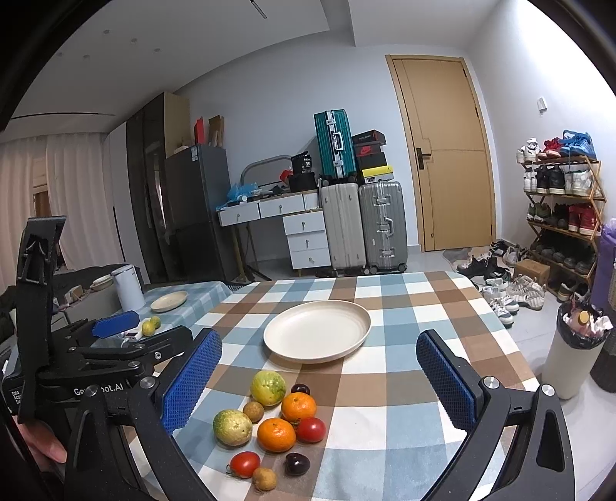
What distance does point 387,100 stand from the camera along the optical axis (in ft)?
6.125

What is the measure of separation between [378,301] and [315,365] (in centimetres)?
23.6

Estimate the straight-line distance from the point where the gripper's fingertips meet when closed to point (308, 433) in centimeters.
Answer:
16.0

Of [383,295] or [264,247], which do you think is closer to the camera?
[383,295]

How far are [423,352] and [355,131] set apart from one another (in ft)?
7.870

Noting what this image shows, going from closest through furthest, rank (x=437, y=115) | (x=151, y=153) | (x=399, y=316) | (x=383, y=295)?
(x=399, y=316)
(x=383, y=295)
(x=437, y=115)
(x=151, y=153)

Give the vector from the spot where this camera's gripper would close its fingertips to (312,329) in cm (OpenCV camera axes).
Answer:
(-1.4, 8.5, 31.8)

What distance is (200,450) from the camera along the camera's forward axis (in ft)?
0.641

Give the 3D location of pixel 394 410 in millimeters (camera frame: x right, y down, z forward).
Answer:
(91, 174, 237)

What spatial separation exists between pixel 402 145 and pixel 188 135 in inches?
97.88

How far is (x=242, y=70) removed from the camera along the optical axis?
1.958 meters

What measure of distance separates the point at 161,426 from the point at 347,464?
217 mm

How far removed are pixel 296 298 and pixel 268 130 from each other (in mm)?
2244

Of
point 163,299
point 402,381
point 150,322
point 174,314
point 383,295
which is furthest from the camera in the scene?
point 163,299

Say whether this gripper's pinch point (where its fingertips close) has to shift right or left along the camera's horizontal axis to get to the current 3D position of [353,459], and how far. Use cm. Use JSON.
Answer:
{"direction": "right", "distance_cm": 3.5}

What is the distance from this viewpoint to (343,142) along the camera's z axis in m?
1.718

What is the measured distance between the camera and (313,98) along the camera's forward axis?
1.989 m

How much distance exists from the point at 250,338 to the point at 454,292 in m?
0.468

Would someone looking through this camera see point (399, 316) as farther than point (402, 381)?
Yes

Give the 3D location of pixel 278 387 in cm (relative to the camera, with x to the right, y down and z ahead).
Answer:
(-5.1, 15.2, 26.9)

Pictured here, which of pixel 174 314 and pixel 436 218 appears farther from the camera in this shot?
pixel 436 218

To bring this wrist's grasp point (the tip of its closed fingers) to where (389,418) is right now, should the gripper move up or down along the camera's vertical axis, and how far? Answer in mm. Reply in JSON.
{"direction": "down", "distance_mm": 141}

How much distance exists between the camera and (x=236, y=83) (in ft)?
6.644

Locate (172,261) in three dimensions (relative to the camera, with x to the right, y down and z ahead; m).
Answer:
(-1.710, -0.067, 2.382)

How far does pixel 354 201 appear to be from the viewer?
1.798 m

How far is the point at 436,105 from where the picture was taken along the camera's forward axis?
1776 mm

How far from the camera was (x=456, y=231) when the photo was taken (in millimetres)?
2178
